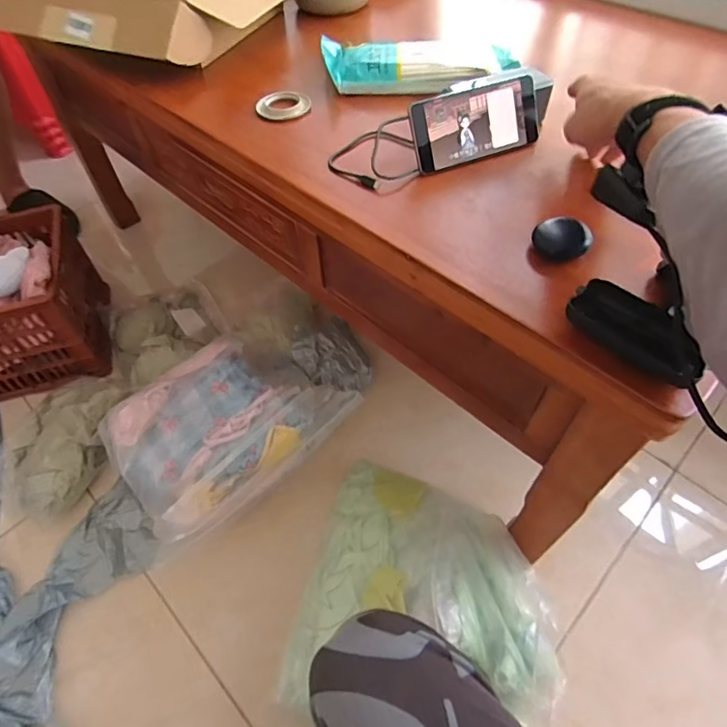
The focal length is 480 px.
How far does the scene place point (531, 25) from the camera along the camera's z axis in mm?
1473

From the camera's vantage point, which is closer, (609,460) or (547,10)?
(609,460)

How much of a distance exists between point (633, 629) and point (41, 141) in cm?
199.4

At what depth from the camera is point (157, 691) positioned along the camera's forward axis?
722mm

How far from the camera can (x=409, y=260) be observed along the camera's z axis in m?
0.483

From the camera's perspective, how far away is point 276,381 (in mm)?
864

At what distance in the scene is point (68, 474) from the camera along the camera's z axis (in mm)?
856

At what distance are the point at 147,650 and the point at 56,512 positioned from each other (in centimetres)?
28.5

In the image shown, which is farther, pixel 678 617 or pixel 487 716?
pixel 678 617

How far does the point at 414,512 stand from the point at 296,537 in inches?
8.42

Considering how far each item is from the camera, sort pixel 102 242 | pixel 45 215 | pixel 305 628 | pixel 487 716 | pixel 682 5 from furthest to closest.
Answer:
1. pixel 102 242
2. pixel 682 5
3. pixel 45 215
4. pixel 305 628
5. pixel 487 716

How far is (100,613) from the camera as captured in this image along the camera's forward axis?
78.0cm

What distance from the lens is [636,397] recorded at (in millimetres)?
382

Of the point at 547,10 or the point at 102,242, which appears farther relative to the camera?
the point at 102,242

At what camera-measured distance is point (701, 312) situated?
0.299 metres

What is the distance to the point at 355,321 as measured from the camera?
27.97 inches

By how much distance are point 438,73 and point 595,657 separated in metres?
0.907

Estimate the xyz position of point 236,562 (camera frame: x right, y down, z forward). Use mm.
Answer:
(-215, 336, 814)

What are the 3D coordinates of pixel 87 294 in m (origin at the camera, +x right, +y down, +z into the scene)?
(-0.625, -0.156, 1.091)

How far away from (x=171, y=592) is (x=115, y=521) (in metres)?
0.168

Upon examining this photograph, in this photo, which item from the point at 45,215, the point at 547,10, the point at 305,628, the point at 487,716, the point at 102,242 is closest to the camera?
the point at 487,716

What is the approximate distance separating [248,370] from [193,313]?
1.152 ft

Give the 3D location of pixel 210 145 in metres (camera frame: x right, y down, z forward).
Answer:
(-0.205, -0.292, 0.646)
